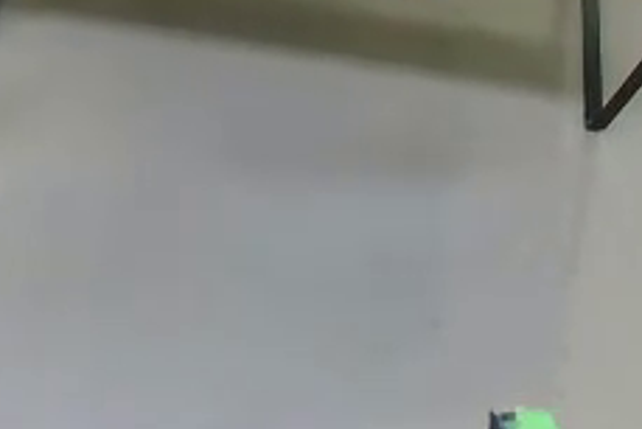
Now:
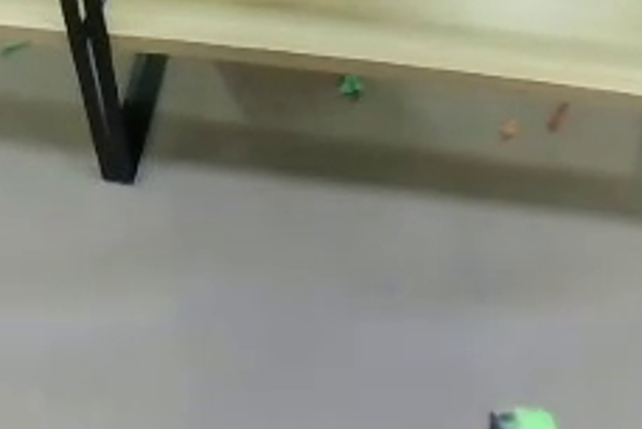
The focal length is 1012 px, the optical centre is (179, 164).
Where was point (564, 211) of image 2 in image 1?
[469, 78]
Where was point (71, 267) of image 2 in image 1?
out of view
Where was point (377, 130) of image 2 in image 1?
out of view
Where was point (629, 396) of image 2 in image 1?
[532, 292]
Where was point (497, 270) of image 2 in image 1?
[390, 142]
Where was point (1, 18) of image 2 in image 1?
out of view
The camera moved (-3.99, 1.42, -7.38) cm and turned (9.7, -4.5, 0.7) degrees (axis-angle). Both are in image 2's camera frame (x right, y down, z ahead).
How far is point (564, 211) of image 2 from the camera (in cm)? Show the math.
In image 1: (469, 78)
Lens distortion: too large to triangulate
Depth by eye ~ 67.6 cm
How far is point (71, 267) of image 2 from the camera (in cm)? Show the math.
In image 1: out of view, so can't triangulate
Depth by eye ~ 67.9 cm
